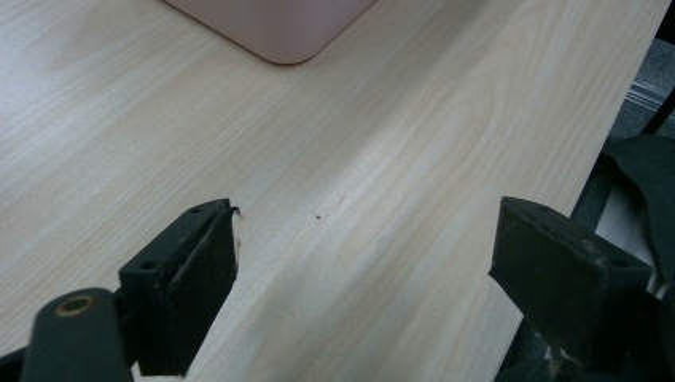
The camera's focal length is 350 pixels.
camera range to the spot at pixel (x=300, y=161) = 147 mm
camera range to the pink box at (x=279, y=31) = 157 mm
camera range to the spot at pixel (x=195, y=295) = 73 mm
camera range to the spot at pixel (x=432, y=239) = 131 mm
camera range to the spot at pixel (x=35, y=303) = 121 mm
